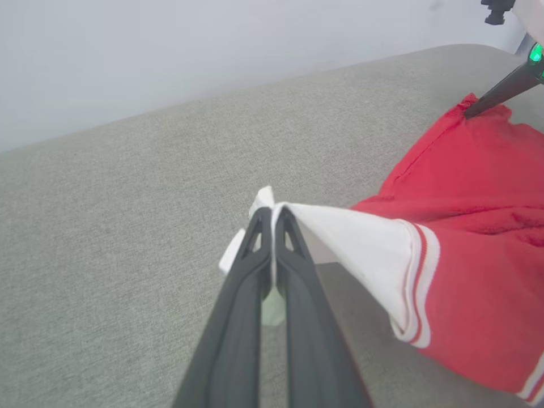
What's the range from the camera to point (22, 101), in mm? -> About 468 millimeters from the camera.
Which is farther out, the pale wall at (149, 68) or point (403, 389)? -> My answer is the pale wall at (149, 68).
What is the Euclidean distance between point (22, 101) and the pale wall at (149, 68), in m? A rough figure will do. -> The distance is about 0.22 meters.
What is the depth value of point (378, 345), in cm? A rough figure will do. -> Looks like 18 centimeters.
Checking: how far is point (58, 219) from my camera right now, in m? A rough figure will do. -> 0.25 meters or so.
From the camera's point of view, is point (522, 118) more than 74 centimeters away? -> no
